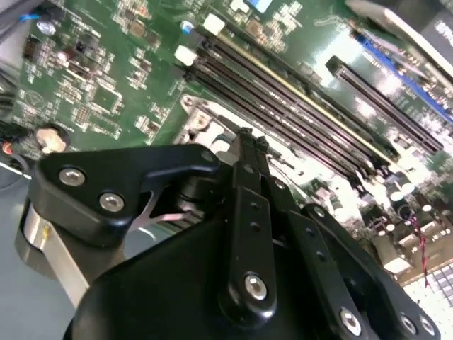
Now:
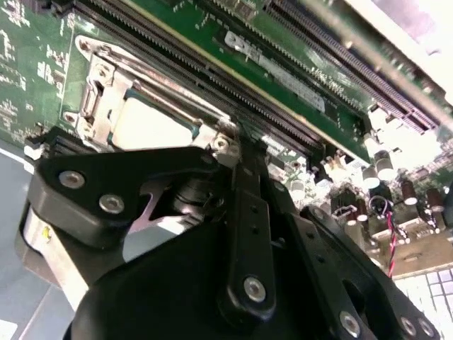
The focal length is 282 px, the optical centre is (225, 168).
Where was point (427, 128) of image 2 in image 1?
[436, 150]
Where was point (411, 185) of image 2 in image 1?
[423, 197]
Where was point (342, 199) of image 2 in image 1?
[372, 214]
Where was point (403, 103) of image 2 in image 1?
[419, 133]
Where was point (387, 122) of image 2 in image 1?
[406, 149]
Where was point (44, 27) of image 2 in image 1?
[158, 89]
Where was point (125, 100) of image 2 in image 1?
[213, 143]
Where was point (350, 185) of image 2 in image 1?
[376, 203]
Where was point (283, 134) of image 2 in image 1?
[333, 162]
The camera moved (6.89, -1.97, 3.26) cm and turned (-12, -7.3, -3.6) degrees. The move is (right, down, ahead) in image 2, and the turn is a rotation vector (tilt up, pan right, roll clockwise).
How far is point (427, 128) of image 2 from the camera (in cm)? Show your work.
In image 1: (436, 150)
Lens distortion: small
With the camera's turn undone = (436, 150) rotated by (12, 7.3, 3.6) degrees = (510, 100)
Disparity in x = 510 - 427 = 83 px
Pixels from centre = 510 - 225 = 285 px
Depth = (focal length * move right - pixels from centre * move ahead) / disparity = (282 * 6.89 - 285 * 3.26) / 83 = (1942.98 - 929.1) / 83 = 1013.88 / 83 = 12.2 cm
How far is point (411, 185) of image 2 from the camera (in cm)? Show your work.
In image 1: (423, 197)
Lens distortion: small
With the camera's turn undone = (423, 197) rotated by (12, 7.3, 3.6) degrees = (481, 153)
Disparity in x = 481 - 411 = 70 px
Pixels from centre = 481 - 225 = 256 px
Depth = (focal length * move right - pixels from centre * move ahead) / disparity = (282 * 6.89 - 256 * 3.26) / 70 = (1942.98 - 834.56) / 70 = 1108.42 / 70 = 15.8 cm
